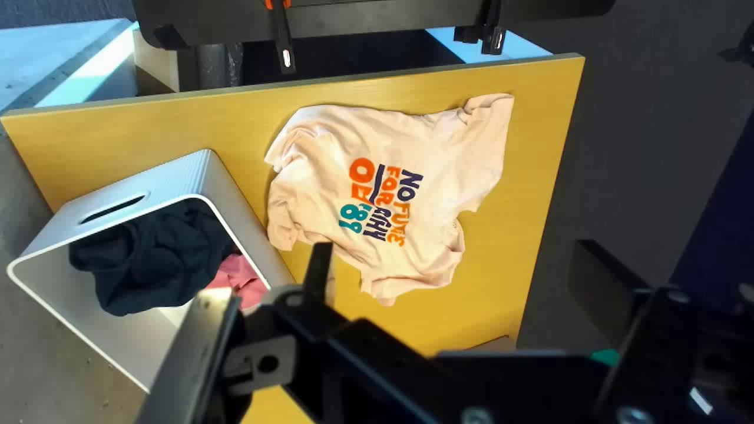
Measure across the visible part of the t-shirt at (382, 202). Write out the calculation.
Actual span ≈ 40.8 cm
Opposite edges: (268, 210), (485, 196)
Apparent span = √((485 - 268)² + (210 - 196)²) = 217 px
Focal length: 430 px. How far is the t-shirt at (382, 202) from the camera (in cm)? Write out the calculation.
Distance = focal length × actual span / apparent span = 430 × 40.8 / 217 = 80.8 cm
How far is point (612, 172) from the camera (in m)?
1.99
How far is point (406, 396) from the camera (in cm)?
7.5
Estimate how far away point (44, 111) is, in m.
0.63
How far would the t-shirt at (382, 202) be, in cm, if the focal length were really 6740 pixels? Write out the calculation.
Distance = focal length × actual span / apparent span = 6740 × 40.8 / 217 = 1267.2 cm
